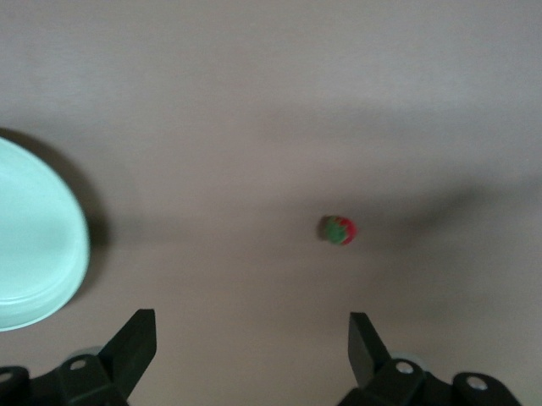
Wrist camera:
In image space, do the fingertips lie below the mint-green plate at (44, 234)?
yes

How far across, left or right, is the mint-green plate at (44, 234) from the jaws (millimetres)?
left 214 millimetres

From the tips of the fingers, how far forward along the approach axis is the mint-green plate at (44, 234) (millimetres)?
roughly 156 millimetres

